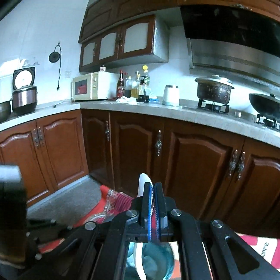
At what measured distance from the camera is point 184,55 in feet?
3.217

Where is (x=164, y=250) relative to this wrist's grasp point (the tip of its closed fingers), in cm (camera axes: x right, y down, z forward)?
(2.8, 13.7, 4.1)

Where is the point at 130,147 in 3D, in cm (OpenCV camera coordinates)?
(-6.0, 4.7, 84.8)

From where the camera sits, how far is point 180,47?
976mm

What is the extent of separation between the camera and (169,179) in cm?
73.5

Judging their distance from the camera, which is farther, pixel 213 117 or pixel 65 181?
pixel 65 181

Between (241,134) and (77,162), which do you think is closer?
(241,134)

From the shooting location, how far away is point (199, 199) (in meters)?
0.648

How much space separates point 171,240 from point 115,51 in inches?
53.74

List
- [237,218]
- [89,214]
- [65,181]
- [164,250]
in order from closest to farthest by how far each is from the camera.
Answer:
[164,250], [89,214], [237,218], [65,181]

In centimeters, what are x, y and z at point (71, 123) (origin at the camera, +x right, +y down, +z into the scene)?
(-58.6, -15.4, 103.4)

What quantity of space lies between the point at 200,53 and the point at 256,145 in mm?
809

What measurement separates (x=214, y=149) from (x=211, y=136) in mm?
62

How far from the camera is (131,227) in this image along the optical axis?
68 millimetres

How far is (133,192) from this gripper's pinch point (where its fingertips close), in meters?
0.914

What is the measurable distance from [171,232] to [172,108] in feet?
1.997

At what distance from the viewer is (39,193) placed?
85.5cm

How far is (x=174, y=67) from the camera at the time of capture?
1.066 m

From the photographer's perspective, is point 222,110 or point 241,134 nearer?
point 241,134

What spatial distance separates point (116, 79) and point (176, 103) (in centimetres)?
82.0

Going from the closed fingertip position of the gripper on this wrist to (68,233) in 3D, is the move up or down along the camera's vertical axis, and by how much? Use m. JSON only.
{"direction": "down", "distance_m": 0.067}

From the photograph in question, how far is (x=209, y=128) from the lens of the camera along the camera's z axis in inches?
21.07

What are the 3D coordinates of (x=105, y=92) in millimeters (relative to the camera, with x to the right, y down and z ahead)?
(-351, -480, 1236)

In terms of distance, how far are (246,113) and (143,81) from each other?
834 mm

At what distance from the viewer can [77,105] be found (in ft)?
3.376

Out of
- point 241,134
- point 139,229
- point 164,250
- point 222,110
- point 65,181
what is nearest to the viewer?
point 139,229

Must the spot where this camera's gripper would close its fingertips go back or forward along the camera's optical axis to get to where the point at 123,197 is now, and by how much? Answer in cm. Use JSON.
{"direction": "forward", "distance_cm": 25.9}
